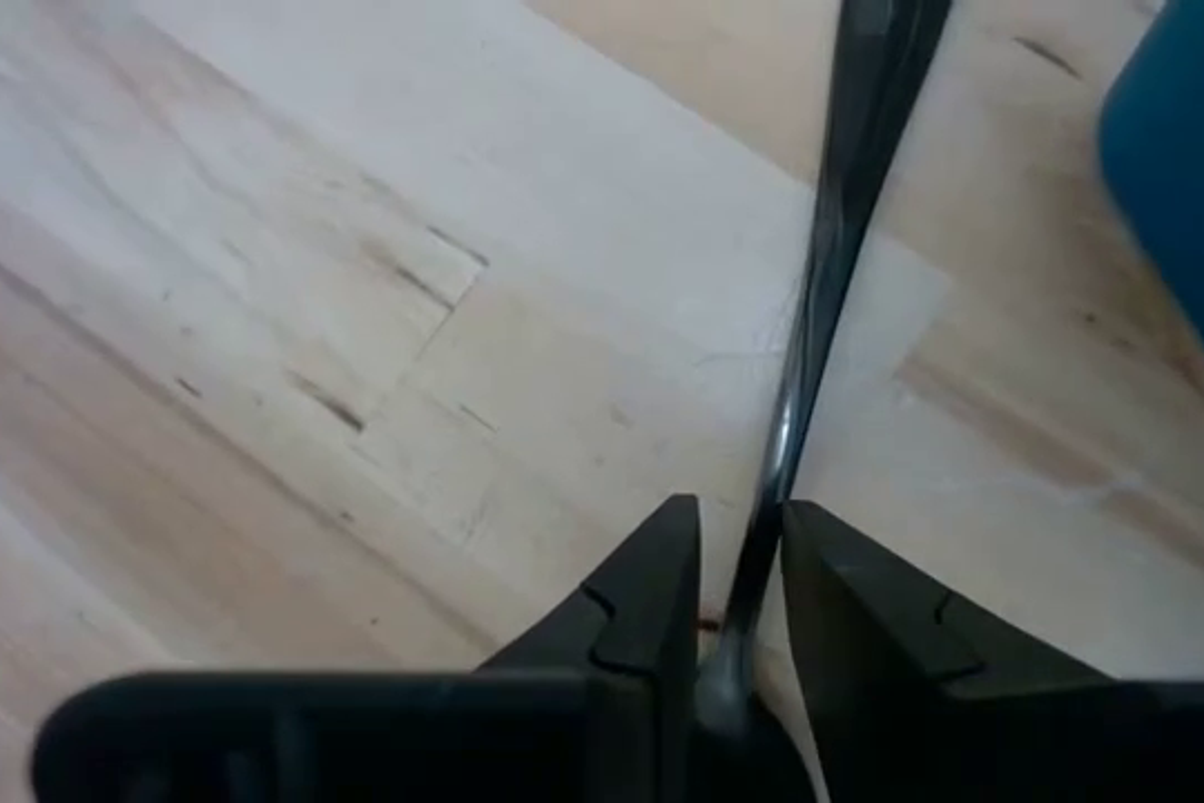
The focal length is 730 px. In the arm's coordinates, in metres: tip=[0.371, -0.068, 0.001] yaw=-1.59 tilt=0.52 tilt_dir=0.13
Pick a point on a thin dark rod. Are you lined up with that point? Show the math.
Thin dark rod: pixel (777, 482)
Where the gripper would land: (745, 529)
Offset right in the image ≈ 0.005 m
Offset up in the image ≈ 0.008 m
Image right, in the arm's axes = (cos(yaw), sin(yaw)) = (cos(-1.59), sin(-1.59)) = (-0.019, -1.000)
Image up, in the arm's axes = (-sin(yaw), cos(yaw)) = (1.000, -0.019)
Move = offset right * image right + offset up * image up = 0.005 * (-0.019, -1.000) + 0.008 * (1.000, -0.019) = (0.008, -0.005) m
Target = tip + move = (0.371, -0.068) + (0.008, -0.005) = (0.379, -0.073) m
Distance to move = sqrt(0.008^2 + (-0.005)^2) = 0.009 m
Lined up (within 0.02 m)? 0.009 < 0.02, so yes
